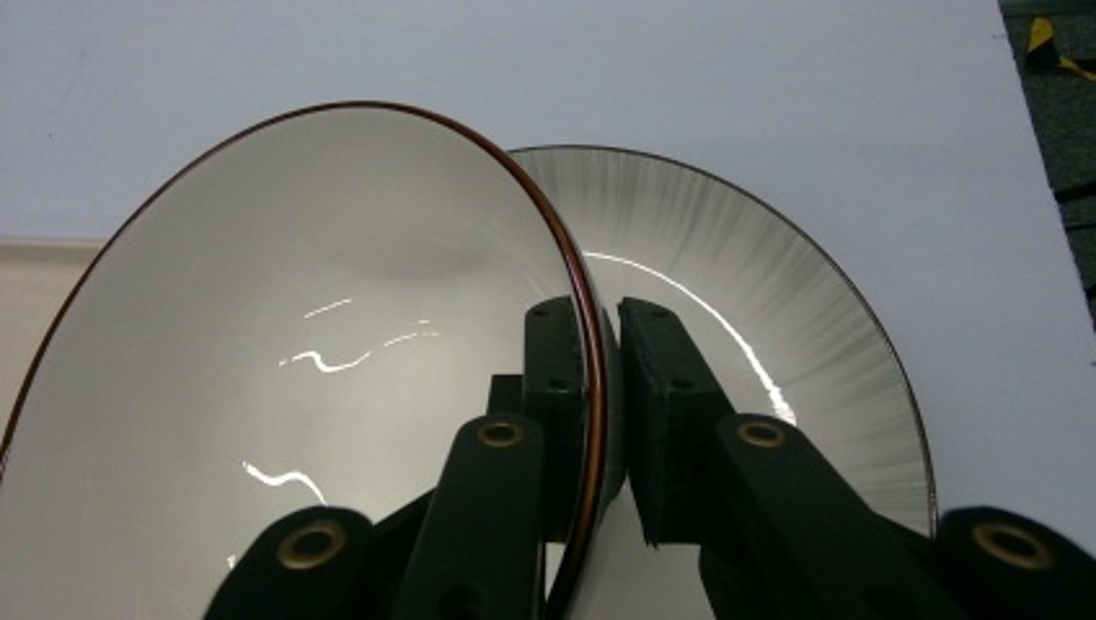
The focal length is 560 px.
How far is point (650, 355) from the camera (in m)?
0.085
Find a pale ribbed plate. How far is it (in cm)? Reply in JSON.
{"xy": [691, 249], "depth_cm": 16.8}
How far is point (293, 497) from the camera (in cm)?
16.4
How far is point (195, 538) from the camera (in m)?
0.149
